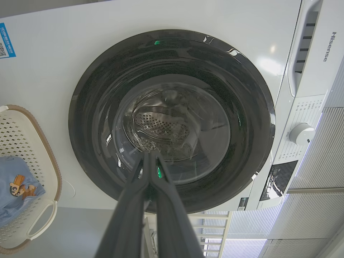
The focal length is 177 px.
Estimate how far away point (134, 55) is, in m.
0.308
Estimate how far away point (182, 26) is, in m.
0.302
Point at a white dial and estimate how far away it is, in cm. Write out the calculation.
Position in the image: (301, 133)
Opposite edges: (296, 143), (308, 124)
Span in the image = √((308 − 296)² + (143 − 124)²) = 22 px
Actual span ≈ 5.1 cm
Distance = focal length × actual span / span in the image = 177 × 5.1 / 22 = 41.0 cm
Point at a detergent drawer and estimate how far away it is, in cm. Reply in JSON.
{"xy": [305, 46], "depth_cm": 31.0}
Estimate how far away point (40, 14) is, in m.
0.310
